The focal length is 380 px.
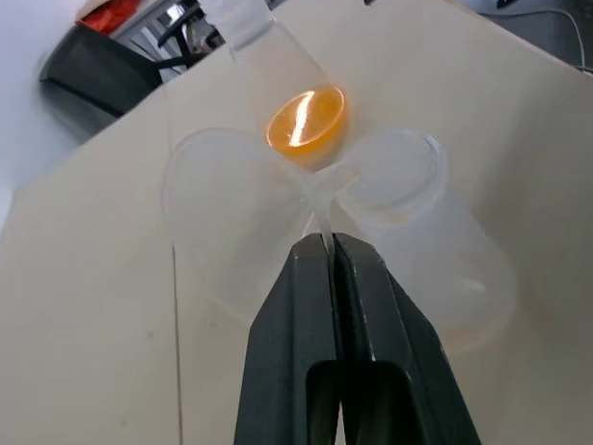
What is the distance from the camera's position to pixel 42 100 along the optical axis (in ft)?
3.076

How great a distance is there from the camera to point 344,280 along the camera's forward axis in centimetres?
7.4

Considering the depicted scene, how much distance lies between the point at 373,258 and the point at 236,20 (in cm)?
28.0

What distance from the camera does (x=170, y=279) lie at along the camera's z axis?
14.58 inches

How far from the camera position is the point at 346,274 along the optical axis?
2.91 inches

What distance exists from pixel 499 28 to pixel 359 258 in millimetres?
390

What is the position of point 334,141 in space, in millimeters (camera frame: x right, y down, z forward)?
(36, -77, 361)

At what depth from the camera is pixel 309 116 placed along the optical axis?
387 mm

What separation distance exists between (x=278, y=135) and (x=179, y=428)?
0.892 feet

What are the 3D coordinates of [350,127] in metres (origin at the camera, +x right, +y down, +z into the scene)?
(0.051, -0.089, 0.359)

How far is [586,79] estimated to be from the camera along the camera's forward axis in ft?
0.899

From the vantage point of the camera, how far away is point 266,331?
0.064 meters

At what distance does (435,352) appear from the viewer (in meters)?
0.062

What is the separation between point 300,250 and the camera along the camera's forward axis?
7.9cm

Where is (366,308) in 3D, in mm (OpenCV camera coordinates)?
(12, 15, 65)
